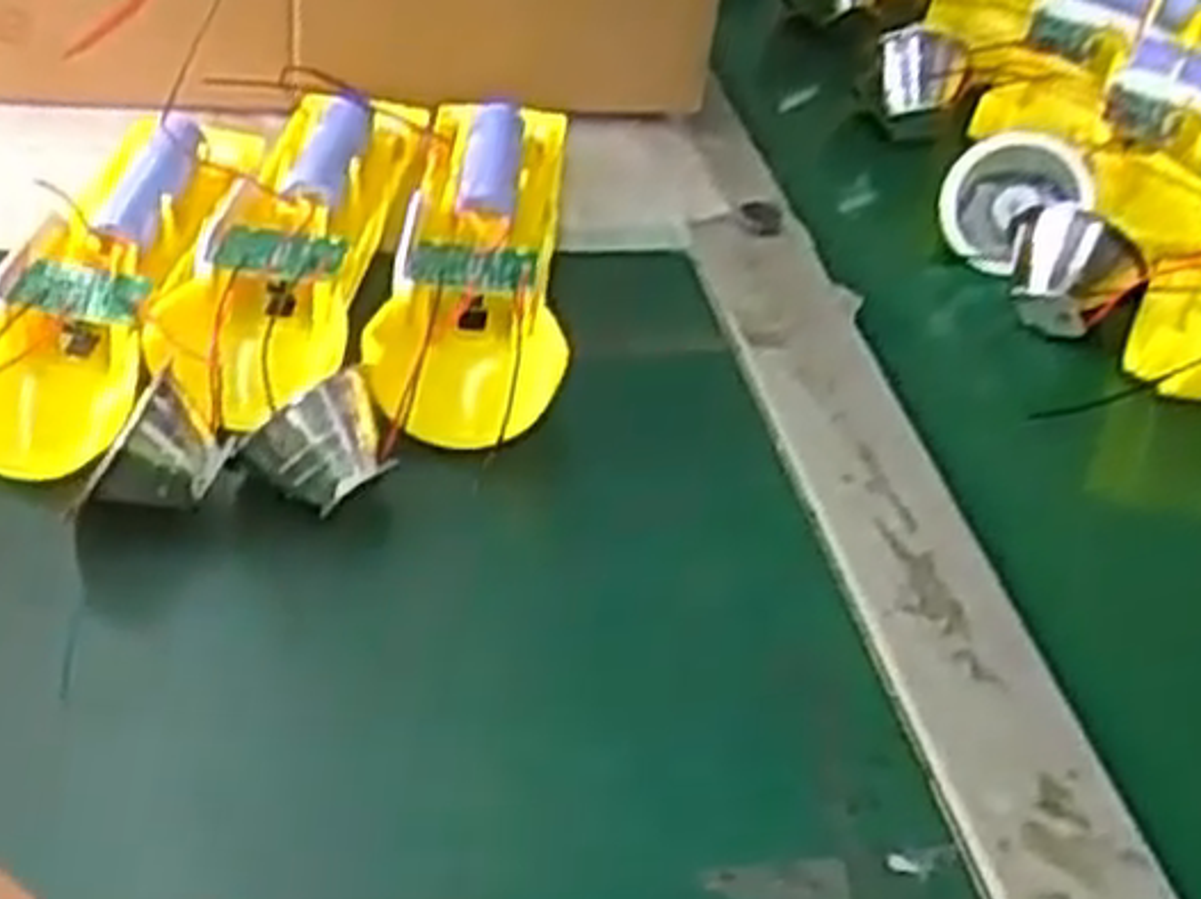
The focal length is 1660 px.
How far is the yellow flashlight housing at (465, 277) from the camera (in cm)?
48.5
